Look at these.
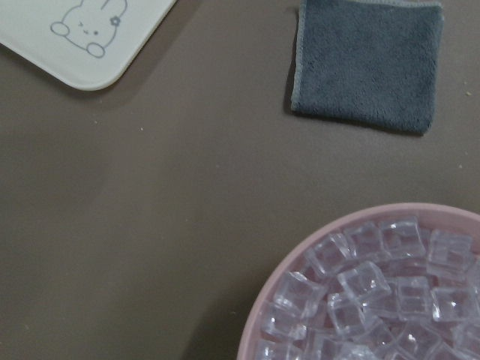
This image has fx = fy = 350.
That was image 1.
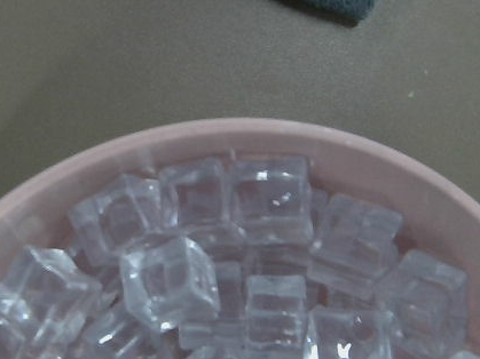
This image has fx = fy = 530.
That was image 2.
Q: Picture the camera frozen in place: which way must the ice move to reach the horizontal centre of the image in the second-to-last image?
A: left
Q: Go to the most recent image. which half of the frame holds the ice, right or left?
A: left
